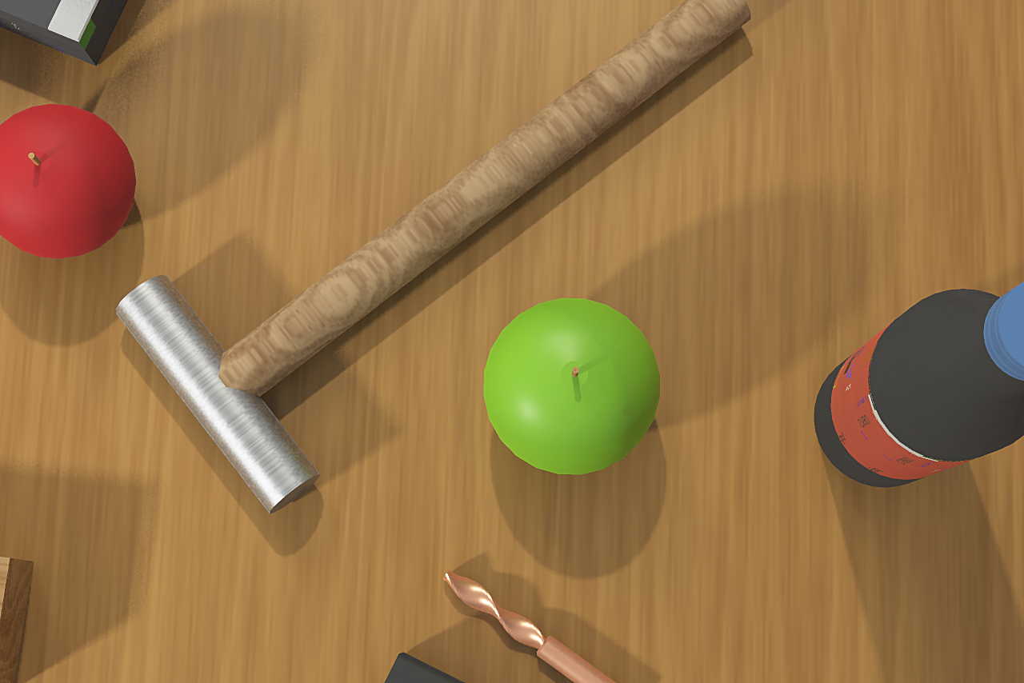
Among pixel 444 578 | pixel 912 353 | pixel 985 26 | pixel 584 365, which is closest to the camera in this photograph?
pixel 912 353

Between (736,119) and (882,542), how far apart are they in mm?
198

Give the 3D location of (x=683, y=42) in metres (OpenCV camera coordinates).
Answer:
(0.075, -0.131, 0.748)

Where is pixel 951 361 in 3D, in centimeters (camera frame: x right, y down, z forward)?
(14.7, 0.7, 57.0)

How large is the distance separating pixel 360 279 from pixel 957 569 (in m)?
0.28

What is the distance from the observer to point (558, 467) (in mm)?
698

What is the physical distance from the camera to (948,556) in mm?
736

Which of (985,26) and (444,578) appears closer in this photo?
(444,578)

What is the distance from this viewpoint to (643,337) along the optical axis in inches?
27.74

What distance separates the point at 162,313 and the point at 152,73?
11.9cm

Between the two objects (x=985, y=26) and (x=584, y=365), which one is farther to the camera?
(x=985, y=26)

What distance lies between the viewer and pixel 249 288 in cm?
75.4

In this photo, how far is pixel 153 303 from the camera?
0.73 metres

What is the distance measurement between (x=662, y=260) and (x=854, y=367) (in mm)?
121

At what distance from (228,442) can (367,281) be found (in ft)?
0.29

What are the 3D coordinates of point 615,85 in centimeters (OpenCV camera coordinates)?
(4.5, -11.1, 74.4)

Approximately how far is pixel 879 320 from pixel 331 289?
0.24 metres

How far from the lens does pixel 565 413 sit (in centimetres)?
67.9

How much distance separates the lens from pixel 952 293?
60.7 centimetres

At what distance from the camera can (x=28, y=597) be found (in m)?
0.73

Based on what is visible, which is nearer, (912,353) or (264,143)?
(912,353)

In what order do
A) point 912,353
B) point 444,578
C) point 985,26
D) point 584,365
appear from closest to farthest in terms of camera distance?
1. point 912,353
2. point 584,365
3. point 444,578
4. point 985,26

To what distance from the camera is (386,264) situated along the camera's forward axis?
2.396 ft
